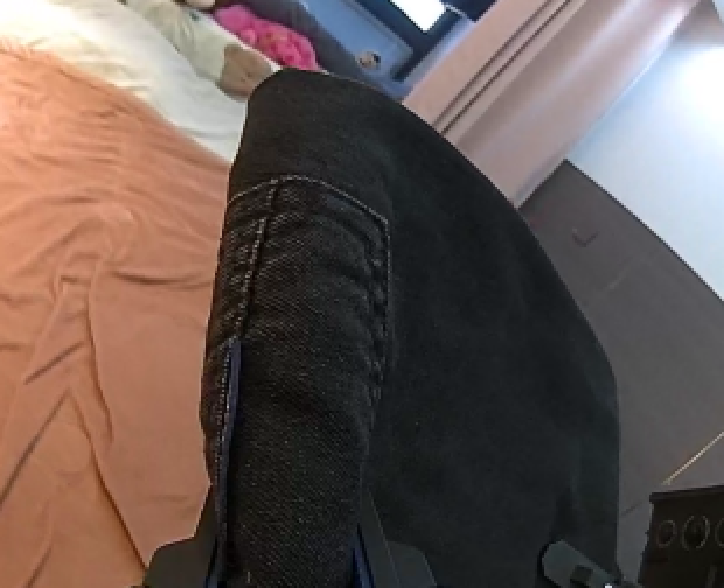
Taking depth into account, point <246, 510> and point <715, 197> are 2.16 meters apart.
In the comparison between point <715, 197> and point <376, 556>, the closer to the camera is point <376, 556>.
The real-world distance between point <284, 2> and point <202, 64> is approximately 0.47 meters.
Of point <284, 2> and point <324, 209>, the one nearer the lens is point <324, 209>.
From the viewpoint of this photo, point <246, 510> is 0.09 meters away.
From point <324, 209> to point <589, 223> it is 2.17 meters.
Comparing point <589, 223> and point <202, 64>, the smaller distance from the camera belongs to point <202, 64>.
